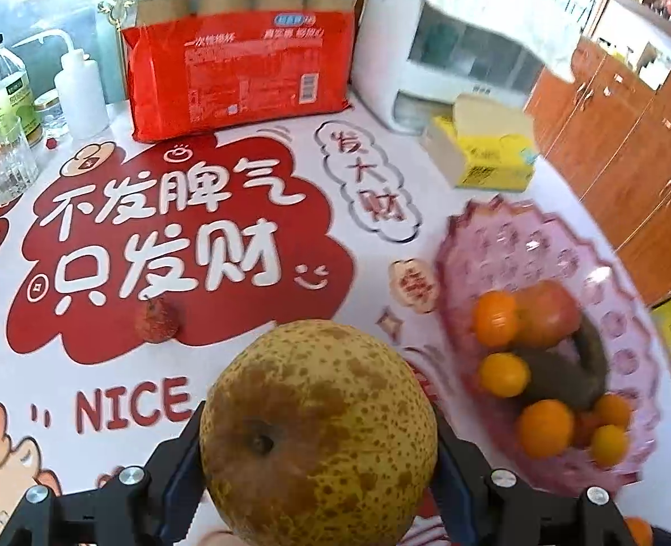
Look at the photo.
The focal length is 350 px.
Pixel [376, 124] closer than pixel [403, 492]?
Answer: No.
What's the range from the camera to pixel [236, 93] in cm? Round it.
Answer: 36 cm.
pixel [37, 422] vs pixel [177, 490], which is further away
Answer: Pixel [37, 422].
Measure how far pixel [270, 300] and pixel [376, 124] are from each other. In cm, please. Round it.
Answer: 33 cm.
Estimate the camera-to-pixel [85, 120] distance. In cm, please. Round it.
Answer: 35 cm.
